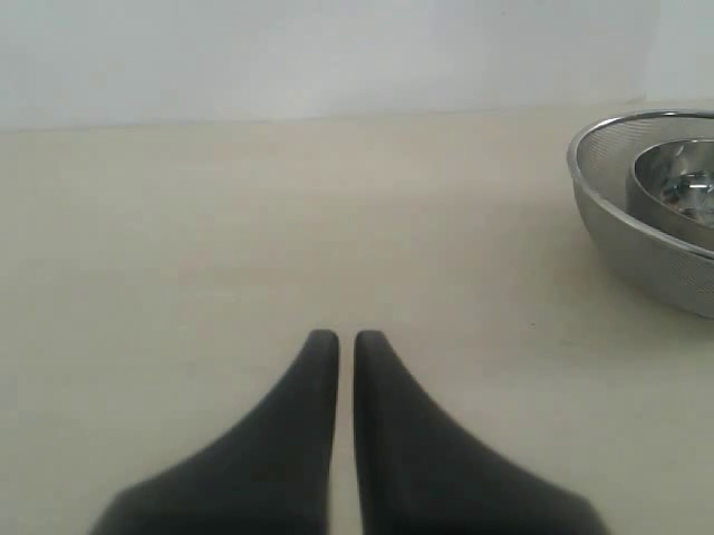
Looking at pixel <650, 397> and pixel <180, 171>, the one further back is pixel <180, 171>.
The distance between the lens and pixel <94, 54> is 60.3 cm.
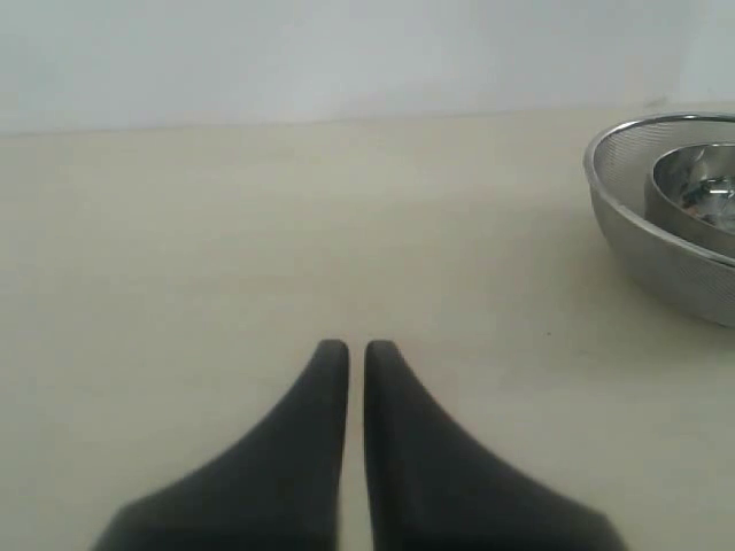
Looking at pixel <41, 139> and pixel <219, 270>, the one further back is pixel <41, 139>.
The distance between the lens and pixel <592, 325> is 36.2 cm.
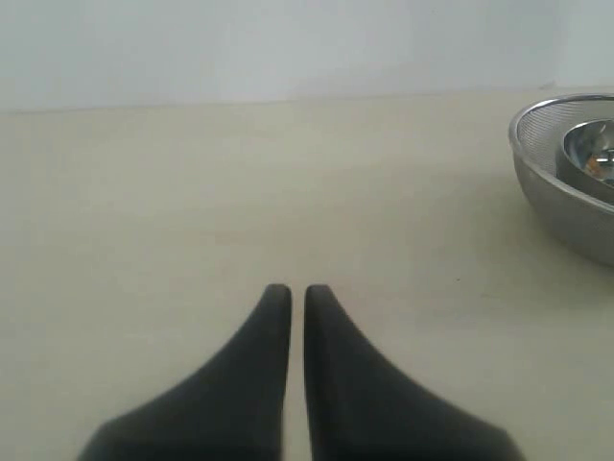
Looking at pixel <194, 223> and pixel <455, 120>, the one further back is pixel <455, 120>.
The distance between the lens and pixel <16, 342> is 32.3 cm.
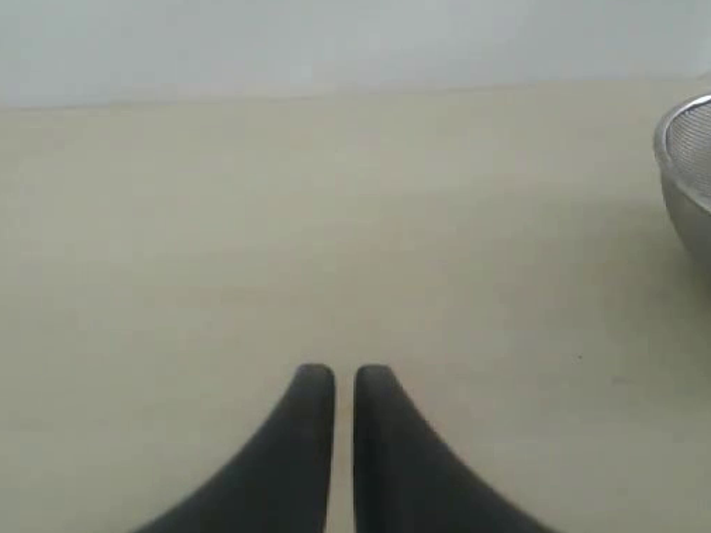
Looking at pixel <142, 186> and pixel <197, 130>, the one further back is pixel <197, 130>.
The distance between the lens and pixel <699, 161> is 41.6 cm.
